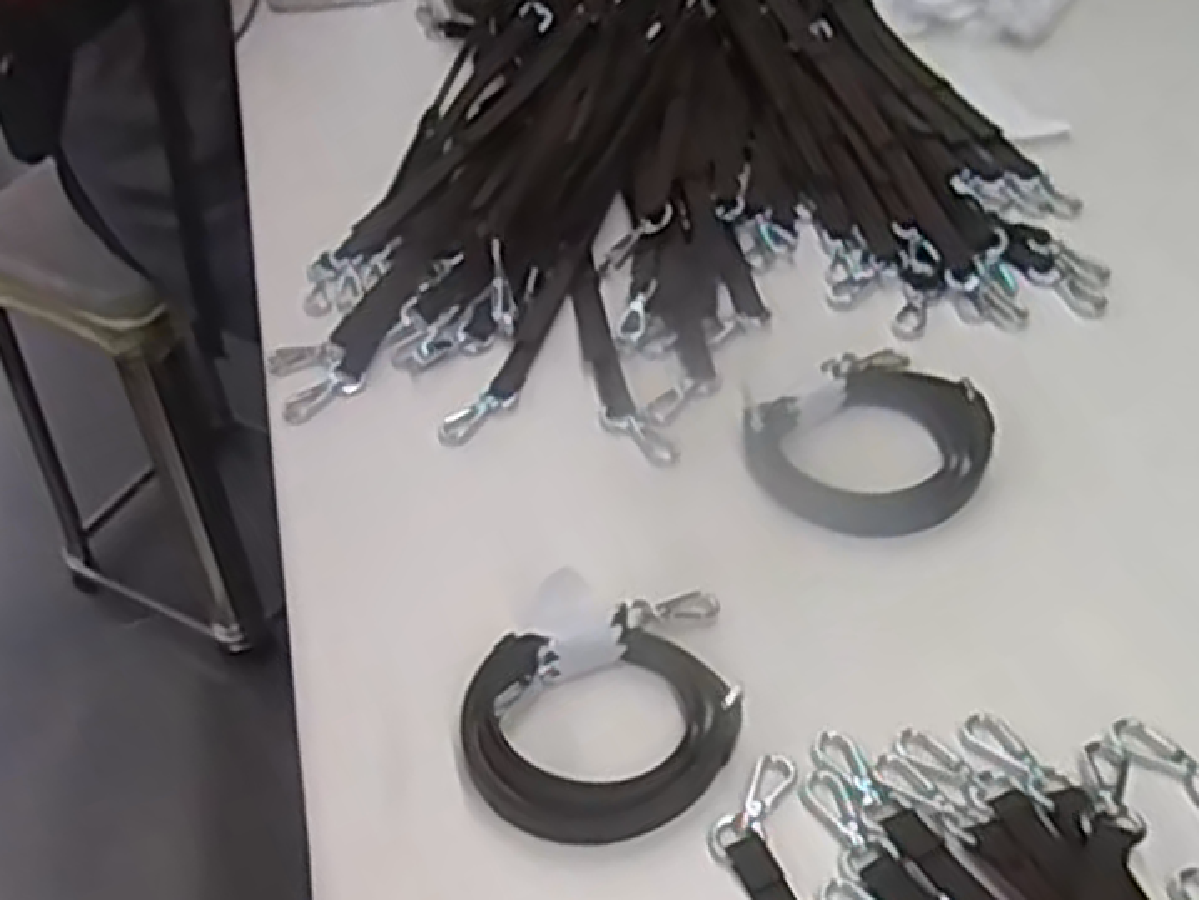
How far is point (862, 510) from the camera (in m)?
0.655
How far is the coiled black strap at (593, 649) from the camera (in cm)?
56.2
